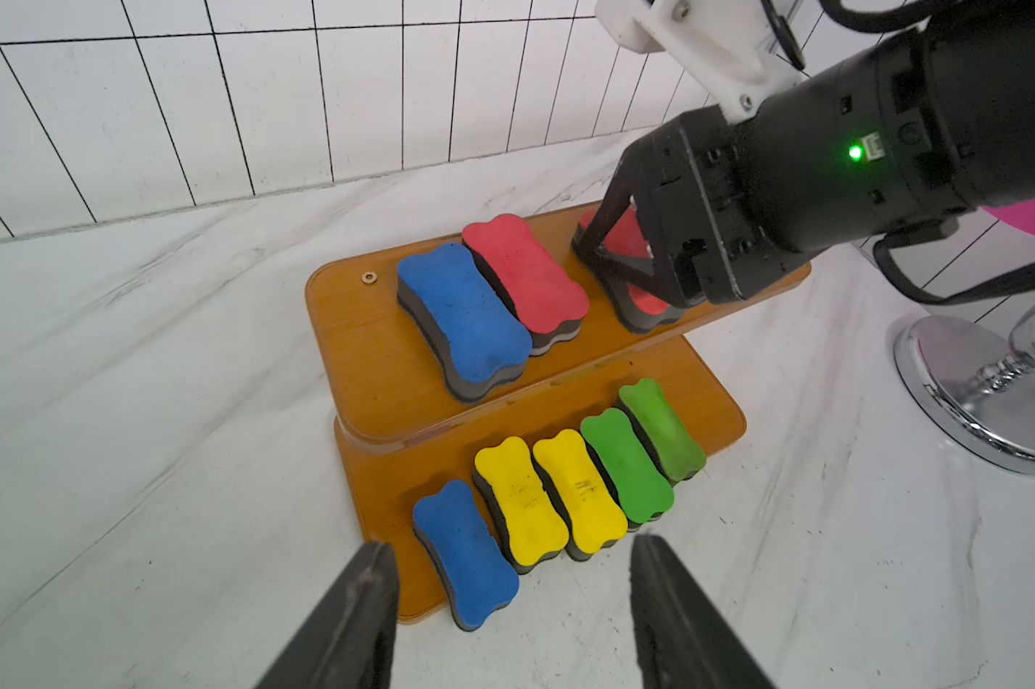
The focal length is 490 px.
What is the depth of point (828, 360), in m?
0.456
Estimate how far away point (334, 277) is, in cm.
23.8
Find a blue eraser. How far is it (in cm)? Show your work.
Position in the image: (478, 575)
Endpoints: (437, 569), (494, 538)
Span in pixels = √((494 - 437)² + (569 - 538)²) = 65 px
True span ≈ 3.4 cm
Distance from the camera = focal length × true span / span in pixels = 490 × 3.4 / 65 = 25.6 cm
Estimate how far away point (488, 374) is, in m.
0.197
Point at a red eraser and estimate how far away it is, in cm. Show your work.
Position in the image: (550, 303)
Endpoints: (492, 220), (569, 337)
Span in pixels = √((569 - 492)² + (337 - 220)²) = 140 px
True span ≈ 6.8 cm
Distance from the camera = focal length × true span / span in pixels = 490 × 6.8 / 140 = 23.8 cm
